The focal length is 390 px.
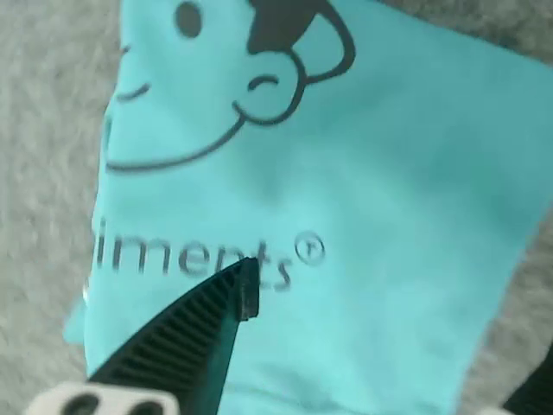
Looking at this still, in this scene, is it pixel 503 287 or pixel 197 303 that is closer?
pixel 197 303

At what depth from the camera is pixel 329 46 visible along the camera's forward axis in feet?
0.46

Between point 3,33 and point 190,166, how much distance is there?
9.3 cm

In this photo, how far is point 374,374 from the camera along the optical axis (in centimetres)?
17.4

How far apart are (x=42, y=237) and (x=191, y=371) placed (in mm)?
132

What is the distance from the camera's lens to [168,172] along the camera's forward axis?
15.9 cm

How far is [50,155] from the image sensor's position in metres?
0.17

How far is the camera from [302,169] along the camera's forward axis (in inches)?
6.07

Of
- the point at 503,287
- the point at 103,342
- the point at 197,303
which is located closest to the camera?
the point at 197,303

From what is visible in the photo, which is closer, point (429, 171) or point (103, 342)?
point (429, 171)

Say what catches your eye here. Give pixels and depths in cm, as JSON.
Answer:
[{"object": "teal shirt", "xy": [363, 172], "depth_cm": 15.0}]

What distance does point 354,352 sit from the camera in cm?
17.2

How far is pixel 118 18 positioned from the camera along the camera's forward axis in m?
0.15

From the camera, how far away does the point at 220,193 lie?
6.06 inches

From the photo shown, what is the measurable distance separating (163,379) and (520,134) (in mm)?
138

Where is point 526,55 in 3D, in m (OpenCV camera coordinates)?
(0.082, -0.052, 0.133)

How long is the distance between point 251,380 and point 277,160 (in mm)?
106

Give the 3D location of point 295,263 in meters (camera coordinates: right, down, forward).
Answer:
(0.004, 0.023, 0.160)
